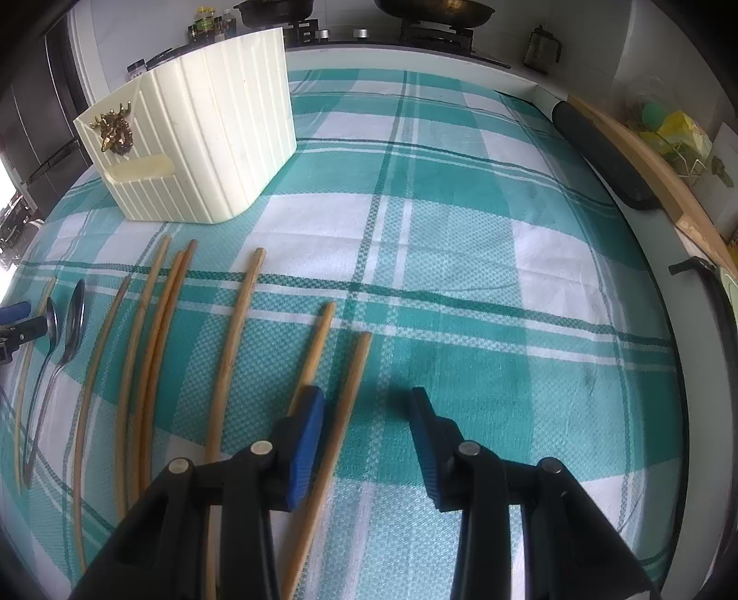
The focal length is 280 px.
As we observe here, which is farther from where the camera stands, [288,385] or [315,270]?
[315,270]

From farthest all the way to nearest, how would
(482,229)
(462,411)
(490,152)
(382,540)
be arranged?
(490,152) > (482,229) > (462,411) > (382,540)

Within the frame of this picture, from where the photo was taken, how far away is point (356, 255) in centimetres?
16.3

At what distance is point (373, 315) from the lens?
144mm

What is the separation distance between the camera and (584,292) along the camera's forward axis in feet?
0.50

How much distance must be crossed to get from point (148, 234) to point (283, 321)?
0.16 metres

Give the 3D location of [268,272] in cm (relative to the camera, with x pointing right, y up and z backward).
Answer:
(-5.6, 2.7, -15.7)

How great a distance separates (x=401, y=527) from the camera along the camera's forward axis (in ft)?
0.32

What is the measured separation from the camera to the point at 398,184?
19.6cm

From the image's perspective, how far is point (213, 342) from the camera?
136 mm

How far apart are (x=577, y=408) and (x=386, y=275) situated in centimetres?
13.3

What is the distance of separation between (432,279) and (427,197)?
7.4 centimetres

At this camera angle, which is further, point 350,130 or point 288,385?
point 350,130

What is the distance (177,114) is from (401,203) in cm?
15.7

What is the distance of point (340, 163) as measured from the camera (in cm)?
21.1

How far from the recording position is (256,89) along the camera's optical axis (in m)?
0.13

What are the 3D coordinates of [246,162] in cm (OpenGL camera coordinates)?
(-8.1, 10.7, -16.1)

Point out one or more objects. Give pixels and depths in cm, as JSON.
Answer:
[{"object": "checked tablecloth", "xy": [461, 240], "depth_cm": 16.9}, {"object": "cream holder", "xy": [202, 138], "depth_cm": 12.0}]
